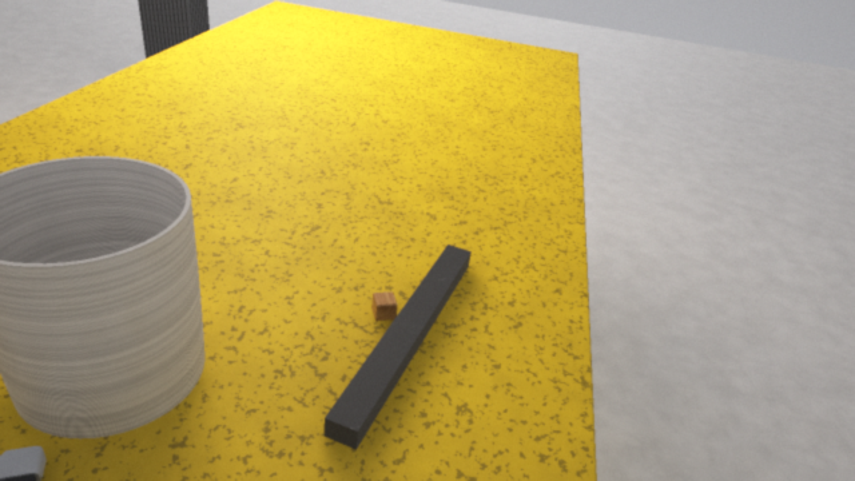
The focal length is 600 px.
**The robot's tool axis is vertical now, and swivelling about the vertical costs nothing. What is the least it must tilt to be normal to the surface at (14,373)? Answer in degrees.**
88

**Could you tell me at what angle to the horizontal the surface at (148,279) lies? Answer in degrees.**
90

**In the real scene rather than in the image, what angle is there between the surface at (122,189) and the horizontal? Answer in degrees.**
90

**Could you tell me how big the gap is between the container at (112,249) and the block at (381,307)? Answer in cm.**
13.4

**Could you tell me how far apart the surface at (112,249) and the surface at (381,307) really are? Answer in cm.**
20.7

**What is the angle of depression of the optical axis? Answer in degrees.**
33

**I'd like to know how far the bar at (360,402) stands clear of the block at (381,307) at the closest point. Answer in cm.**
0.6

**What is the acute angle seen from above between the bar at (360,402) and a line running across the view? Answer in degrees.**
68

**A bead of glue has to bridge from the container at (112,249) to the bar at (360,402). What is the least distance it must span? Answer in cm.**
10.0

